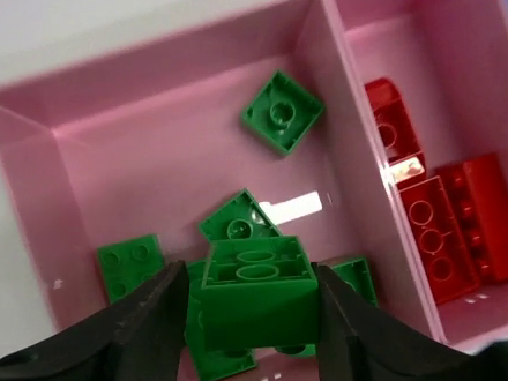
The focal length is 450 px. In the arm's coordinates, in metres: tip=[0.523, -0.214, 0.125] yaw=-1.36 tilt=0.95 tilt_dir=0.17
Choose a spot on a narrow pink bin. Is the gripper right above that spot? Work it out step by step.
Narrow pink bin: pixel (426, 22)
Where the gripper would land: (247, 272)
Offset right in the image ≈ 0.103 m
Offset up in the image ≈ 0.134 m
Image right, in the arm's axes = (cos(yaw), sin(yaw)) = (cos(-1.36), sin(-1.36)) = (0.209, -0.978)
Image up, in the arm's axes = (-sin(yaw), cos(yaw)) = (0.978, 0.209)
Move = offset right × image right + offset up × image up = 0.103 × (0.209, -0.978) + 0.134 × (0.978, 0.209) = (0.153, -0.073) m
Goal = tip + move = (0.523, -0.214) + (0.153, -0.073) = (0.676, -0.287) m
Length of the move = √(0.153² + (-0.073)²) = 0.170 m
Lined up (within 0.02 m)? 0.170 ≥ 0.02, so no
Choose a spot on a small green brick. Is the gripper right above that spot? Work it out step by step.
Small green brick: pixel (213, 365)
Where the gripper would land: (247, 272)
Offset right in the image ≈ -0.018 m
Offset up in the image ≈ -0.054 m
Image right, in the arm's axes = (cos(yaw), sin(yaw)) = (cos(-1.36), sin(-1.36)) = (0.209, -0.978)
Image up, in the arm's axes = (-sin(yaw), cos(yaw)) = (0.978, 0.209)
Move = offset right × image right + offset up × image up = -0.018 × (0.209, -0.978) + (-0.054) × (0.978, 0.209) = (-0.057, 0.006) m
Goal = tip + move = (0.523, -0.214) + (-0.057, 0.006) = (0.466, -0.208) m
Length of the move = √((-0.057)² + 0.006²) = 0.057 m
Lined up (within 0.02 m)? 0.057 ≥ 0.02, so no
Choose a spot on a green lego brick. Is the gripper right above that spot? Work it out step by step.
Green lego brick: pixel (284, 109)
Where the gripper would land: (247, 272)
Offset right in the image ≈ 0.021 m
Offset up in the image ≈ 0.081 m
Image right, in the arm's axes = (cos(yaw), sin(yaw)) = (cos(-1.36), sin(-1.36)) = (0.209, -0.978)
Image up, in the arm's axes = (-sin(yaw), cos(yaw)) = (0.978, 0.209)
Move = offset right × image right + offset up × image up = 0.021 × (0.209, -0.978) + 0.081 × (0.978, 0.209) = (0.084, -0.004) m
Goal = tip + move = (0.523, -0.214) + (0.084, -0.004) = (0.607, -0.218) m
Length of the move = √(0.084² + (-0.004)²) = 0.084 m
Lined up (within 0.02 m)? 0.084 ≥ 0.02, so no
